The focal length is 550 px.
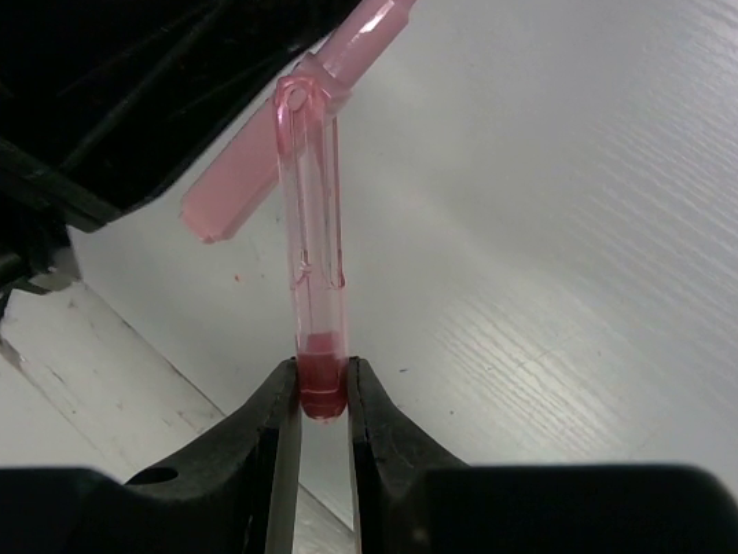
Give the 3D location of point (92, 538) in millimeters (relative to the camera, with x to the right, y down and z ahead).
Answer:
(-17, 16, 32)

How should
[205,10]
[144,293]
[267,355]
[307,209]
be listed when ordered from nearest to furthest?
[205,10] < [307,209] < [267,355] < [144,293]

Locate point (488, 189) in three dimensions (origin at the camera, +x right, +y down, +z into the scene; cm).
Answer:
(4.7, -3.5, 22.0)

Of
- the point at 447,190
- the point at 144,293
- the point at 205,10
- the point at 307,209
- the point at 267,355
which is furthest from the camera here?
the point at 144,293

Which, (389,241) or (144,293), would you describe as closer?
(389,241)

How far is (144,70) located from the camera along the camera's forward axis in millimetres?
106

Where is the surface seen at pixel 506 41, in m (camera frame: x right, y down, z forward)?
(0.051, -0.087, 0.206)

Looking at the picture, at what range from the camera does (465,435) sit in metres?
0.25

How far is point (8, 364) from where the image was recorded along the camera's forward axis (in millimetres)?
371

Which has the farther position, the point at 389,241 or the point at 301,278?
the point at 389,241

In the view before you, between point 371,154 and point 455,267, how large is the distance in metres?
0.06

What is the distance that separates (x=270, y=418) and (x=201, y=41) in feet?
0.25

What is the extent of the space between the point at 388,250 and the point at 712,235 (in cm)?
12.1

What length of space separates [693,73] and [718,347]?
0.10 m

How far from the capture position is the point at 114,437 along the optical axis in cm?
34.2

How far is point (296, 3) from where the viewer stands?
0.379 feet

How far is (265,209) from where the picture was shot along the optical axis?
26.0 cm

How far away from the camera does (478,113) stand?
0.21m

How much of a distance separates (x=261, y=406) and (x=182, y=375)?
22.2 cm

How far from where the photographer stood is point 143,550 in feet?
0.13

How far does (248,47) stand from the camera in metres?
0.12

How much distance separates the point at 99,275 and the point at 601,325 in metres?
0.27

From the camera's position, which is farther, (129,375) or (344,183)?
(129,375)
